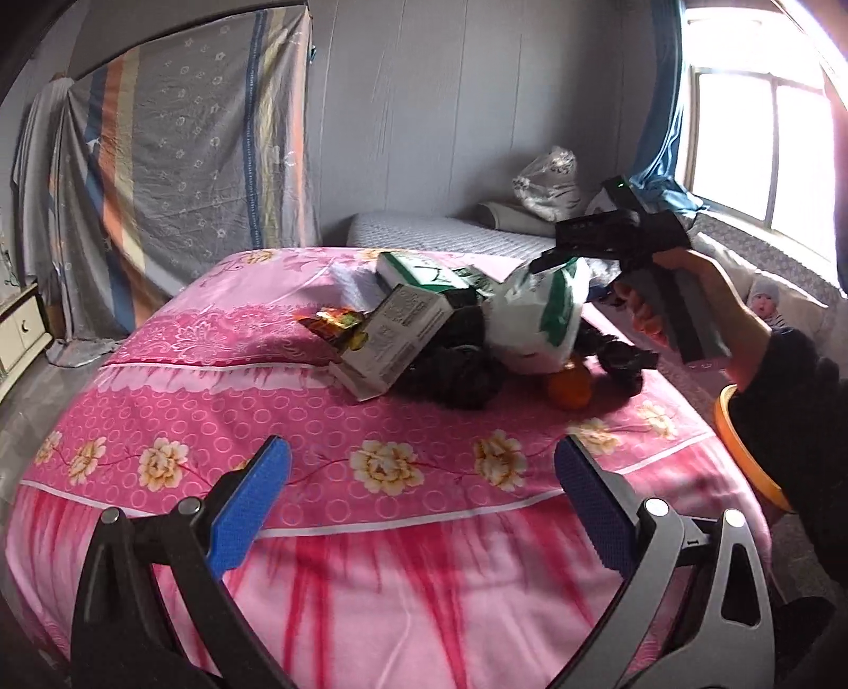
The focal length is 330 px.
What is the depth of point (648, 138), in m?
1.32
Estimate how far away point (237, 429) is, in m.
0.21
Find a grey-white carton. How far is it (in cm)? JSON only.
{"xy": [395, 339], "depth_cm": 26.8}
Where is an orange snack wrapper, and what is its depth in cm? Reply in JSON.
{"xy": [336, 323], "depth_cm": 29.9}
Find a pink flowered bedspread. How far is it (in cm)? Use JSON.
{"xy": [402, 467], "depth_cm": 20.7}
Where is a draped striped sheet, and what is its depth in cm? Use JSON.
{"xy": [185, 158], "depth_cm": 98.2}
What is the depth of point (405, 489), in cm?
18.9
